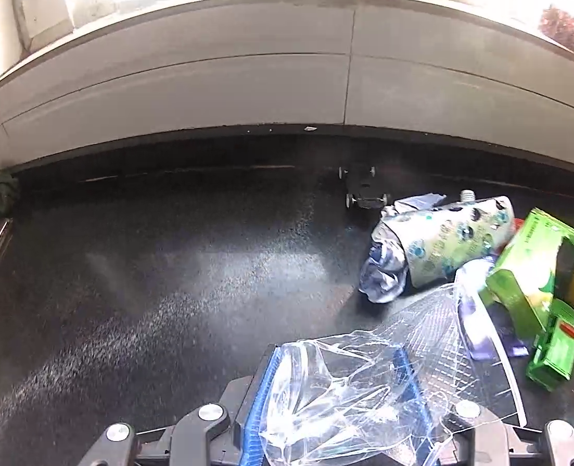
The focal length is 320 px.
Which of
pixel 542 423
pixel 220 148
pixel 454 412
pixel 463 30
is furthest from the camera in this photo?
pixel 220 148

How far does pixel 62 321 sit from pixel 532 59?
0.481 metres

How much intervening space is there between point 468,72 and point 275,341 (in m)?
0.280

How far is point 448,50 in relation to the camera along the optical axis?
22.0cm

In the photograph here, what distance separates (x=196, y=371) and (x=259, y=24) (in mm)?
267

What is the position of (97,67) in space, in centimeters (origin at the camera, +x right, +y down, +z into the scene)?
(-19.3, -16.8, 24.6)

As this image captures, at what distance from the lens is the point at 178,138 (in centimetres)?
30.4

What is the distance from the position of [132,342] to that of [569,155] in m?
0.488

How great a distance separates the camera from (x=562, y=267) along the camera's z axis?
19.1 cm

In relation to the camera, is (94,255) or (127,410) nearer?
(127,410)

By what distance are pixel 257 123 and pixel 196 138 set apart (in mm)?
62

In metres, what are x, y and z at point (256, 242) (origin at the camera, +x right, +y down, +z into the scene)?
(-0.025, 0.007, 0.260)

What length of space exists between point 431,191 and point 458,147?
0.055 metres

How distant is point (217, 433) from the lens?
0.069 meters

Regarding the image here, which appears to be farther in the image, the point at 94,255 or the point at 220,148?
the point at 220,148

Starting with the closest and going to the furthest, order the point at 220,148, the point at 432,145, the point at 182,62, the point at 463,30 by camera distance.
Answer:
1. the point at 463,30
2. the point at 182,62
3. the point at 432,145
4. the point at 220,148

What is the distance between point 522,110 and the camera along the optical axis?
0.800 feet

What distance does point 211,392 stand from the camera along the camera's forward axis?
18.3cm

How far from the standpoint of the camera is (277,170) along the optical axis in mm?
317

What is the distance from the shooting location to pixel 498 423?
2.28 inches

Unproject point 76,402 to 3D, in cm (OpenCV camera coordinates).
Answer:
(-16.5, 11.7, 17.6)

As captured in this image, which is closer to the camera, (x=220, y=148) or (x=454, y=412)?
(x=454, y=412)

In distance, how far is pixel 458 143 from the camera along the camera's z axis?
0.280m
